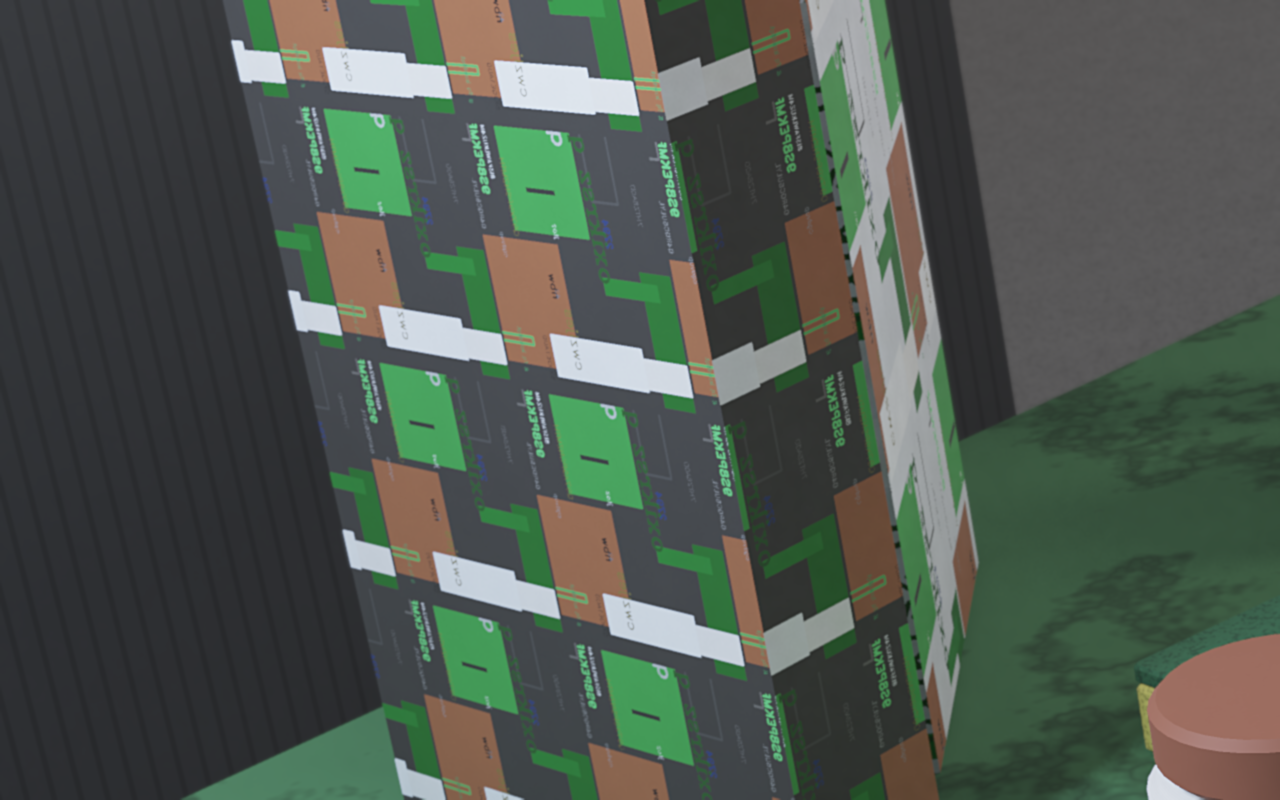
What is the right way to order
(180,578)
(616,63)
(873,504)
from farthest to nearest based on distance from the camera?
(180,578) → (873,504) → (616,63)

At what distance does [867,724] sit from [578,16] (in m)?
0.210

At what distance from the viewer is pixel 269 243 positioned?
1.372 meters

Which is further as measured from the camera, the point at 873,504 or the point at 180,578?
the point at 180,578

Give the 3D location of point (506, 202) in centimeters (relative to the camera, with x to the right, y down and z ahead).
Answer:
(-3.6, -5.3, 95.2)

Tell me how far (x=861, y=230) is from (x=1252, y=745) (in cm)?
33.7

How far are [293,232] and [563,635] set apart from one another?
0.143m

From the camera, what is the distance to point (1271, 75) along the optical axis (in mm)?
4614

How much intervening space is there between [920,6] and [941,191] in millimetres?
83

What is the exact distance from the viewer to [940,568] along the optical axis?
110.4 centimetres

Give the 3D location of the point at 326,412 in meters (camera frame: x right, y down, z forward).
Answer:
(-0.093, 0.004, 1.055)

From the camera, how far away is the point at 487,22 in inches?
36.64

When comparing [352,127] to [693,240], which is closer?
[693,240]

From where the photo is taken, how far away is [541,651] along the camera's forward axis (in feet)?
3.328

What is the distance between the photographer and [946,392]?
3.840 feet

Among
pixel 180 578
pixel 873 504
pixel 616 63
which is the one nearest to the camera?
pixel 616 63

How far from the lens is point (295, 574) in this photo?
1.401 metres

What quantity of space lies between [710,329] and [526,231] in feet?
0.227

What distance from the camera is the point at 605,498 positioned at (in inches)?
38.00

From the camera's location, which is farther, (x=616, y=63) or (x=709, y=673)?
(x=709, y=673)

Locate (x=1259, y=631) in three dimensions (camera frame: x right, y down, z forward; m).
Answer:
(0.180, 0.067, 1.033)

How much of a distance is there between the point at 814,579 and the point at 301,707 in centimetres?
50.8

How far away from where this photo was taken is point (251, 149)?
136.1cm
